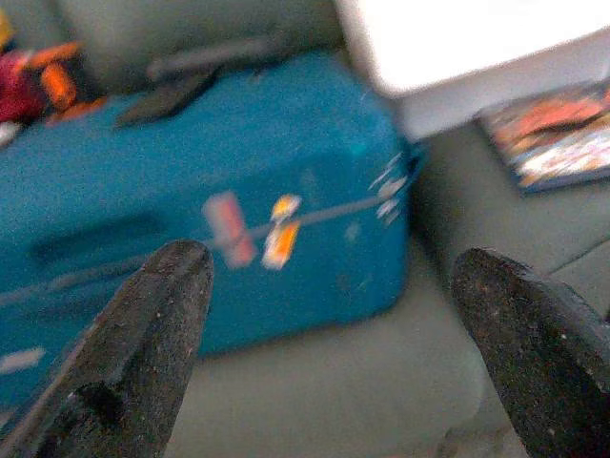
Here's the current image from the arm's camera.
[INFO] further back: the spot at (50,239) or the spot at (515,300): The spot at (50,239).
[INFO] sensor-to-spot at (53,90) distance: 57 centimeters.
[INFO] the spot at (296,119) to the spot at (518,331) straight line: 33 centimeters.
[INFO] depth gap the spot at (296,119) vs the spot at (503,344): 29 centimeters.
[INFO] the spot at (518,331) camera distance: 8 centimeters.
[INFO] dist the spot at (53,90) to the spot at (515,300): 69 centimeters.
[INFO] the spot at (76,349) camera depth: 6 centimeters.
